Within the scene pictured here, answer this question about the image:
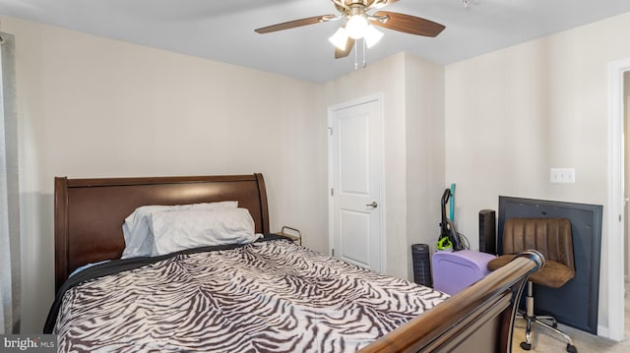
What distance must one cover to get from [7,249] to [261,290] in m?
1.75

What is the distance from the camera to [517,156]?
271cm

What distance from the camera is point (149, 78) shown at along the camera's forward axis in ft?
8.73

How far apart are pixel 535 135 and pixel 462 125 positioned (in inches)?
25.6

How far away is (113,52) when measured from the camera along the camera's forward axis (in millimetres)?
2492

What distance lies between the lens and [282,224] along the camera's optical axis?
11.6ft

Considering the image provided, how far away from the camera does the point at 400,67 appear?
9.32ft

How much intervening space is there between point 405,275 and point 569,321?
4.24 ft

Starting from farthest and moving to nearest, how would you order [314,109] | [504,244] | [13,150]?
[314,109] → [504,244] → [13,150]

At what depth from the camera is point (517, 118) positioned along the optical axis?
8.84 ft

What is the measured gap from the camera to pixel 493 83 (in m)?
2.84

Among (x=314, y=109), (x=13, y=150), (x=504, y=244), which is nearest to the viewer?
(x=13, y=150)

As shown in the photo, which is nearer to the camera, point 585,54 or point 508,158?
point 585,54

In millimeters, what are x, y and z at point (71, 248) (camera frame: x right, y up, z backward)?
(-1755, -518, -2146)

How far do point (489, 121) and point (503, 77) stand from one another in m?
0.41

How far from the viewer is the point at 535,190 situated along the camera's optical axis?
2604 millimetres

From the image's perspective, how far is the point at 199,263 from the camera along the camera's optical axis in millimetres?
1991

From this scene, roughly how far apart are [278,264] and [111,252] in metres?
1.36

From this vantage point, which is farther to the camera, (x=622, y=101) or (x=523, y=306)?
(x=523, y=306)

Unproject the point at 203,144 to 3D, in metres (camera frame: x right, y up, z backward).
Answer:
(-1.11, 0.32, -2.97)

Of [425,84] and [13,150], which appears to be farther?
[425,84]

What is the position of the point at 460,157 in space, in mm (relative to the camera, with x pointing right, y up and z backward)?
(1512, 195, -3104)

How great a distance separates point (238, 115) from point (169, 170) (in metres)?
0.91
